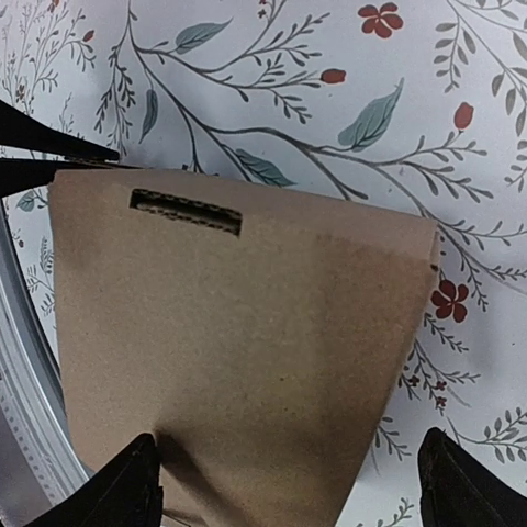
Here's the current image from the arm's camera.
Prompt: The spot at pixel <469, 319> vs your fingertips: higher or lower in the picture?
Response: The spot at pixel <469, 319> is higher in the picture.

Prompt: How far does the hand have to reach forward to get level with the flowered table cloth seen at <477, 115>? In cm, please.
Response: The flowered table cloth seen at <477, 115>: 5.4 centimeters.

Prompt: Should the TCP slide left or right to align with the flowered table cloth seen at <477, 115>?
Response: Right.

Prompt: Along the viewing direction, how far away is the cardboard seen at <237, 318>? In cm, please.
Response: It's 7.4 centimeters away.

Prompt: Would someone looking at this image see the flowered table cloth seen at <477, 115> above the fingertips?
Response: Yes.

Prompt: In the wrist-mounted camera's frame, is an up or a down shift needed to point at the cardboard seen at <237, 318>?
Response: The answer is up.

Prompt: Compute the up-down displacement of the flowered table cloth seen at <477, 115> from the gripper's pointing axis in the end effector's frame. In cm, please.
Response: Around 8.6 centimeters up, I think.

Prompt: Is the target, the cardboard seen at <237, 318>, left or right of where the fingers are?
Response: Left, judging by the image.

